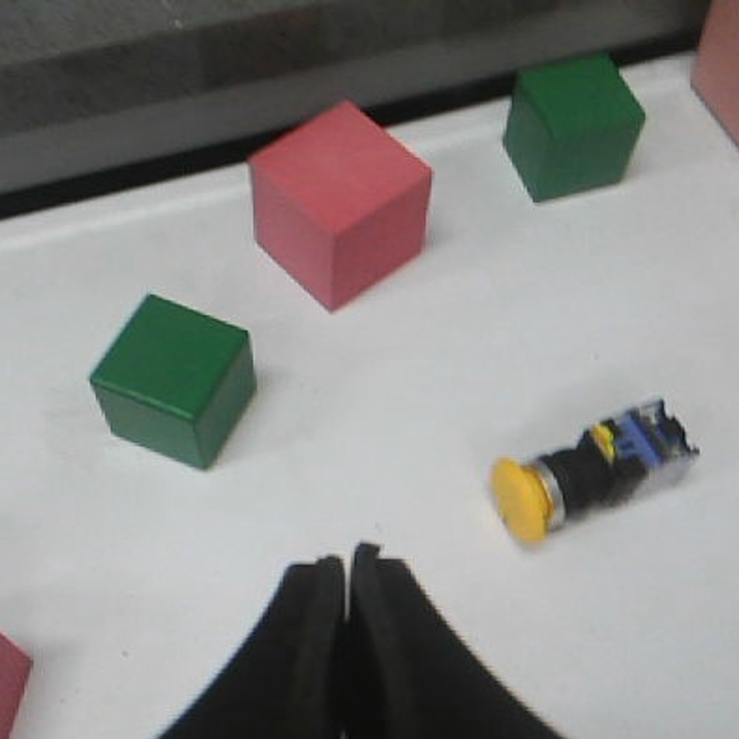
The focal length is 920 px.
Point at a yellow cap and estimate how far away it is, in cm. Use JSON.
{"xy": [522, 497], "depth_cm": 36.1}
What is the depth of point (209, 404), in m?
0.365
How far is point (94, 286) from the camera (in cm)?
44.7
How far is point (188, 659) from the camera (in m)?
0.359
